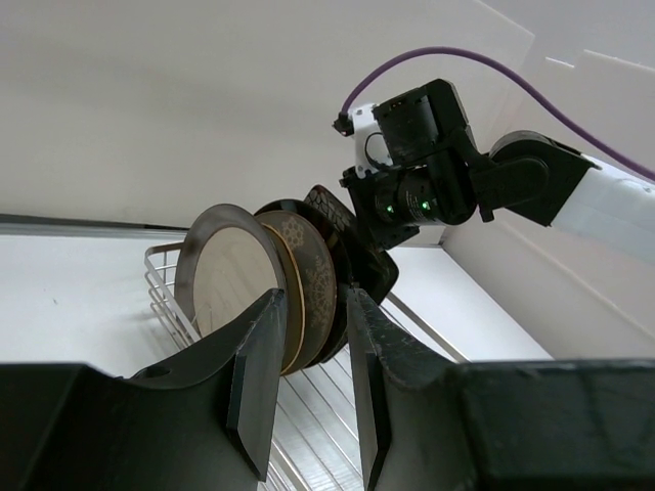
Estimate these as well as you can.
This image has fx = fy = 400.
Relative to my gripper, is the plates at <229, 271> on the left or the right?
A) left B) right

A) left

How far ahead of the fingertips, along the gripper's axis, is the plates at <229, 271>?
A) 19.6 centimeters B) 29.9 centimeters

A) 19.6 centimeters

